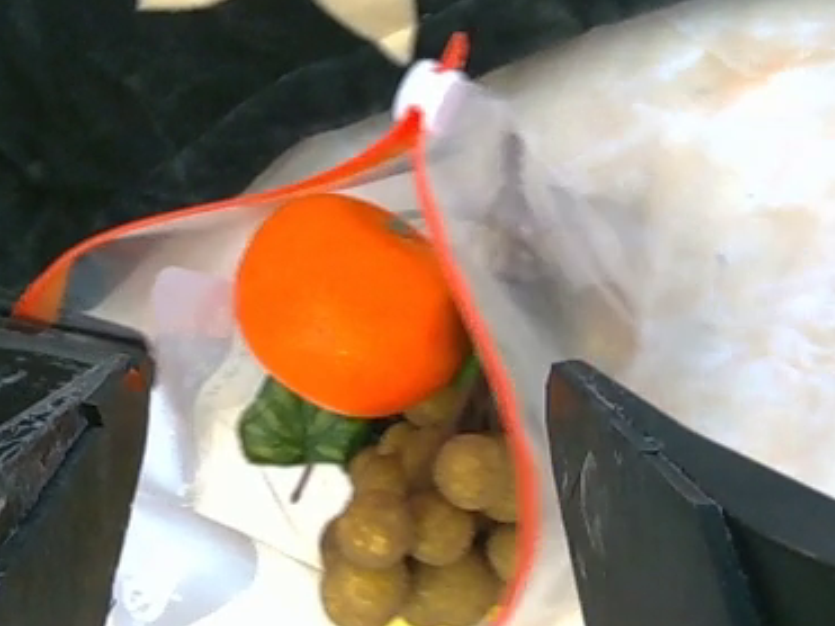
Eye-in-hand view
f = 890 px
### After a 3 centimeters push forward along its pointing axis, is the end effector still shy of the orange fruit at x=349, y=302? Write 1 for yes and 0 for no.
1

